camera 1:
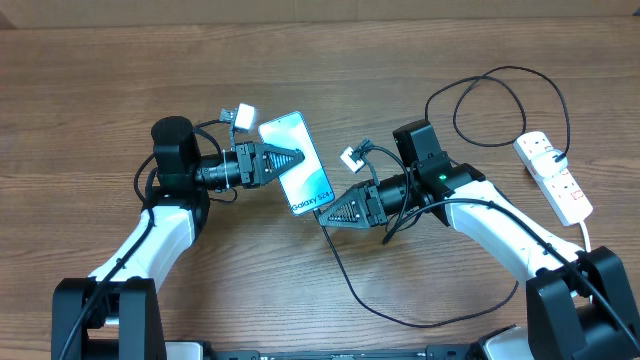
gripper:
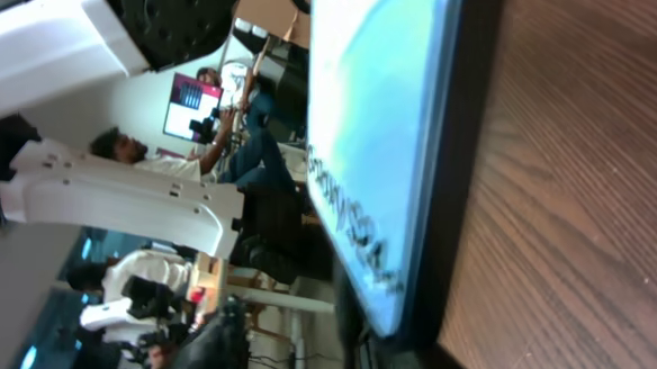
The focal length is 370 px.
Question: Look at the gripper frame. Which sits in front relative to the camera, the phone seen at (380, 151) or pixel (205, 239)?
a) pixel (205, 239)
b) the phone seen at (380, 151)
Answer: b

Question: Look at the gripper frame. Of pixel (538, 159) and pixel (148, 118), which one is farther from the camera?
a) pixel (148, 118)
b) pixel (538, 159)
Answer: a

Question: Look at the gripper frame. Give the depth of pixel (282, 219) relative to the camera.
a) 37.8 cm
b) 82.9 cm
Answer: a

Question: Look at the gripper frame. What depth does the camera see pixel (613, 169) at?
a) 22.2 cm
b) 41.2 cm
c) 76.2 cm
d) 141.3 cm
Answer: a

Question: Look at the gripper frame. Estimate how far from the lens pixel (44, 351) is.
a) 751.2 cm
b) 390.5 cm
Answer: b

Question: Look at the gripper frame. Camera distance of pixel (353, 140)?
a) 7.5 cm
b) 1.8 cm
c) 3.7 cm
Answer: a

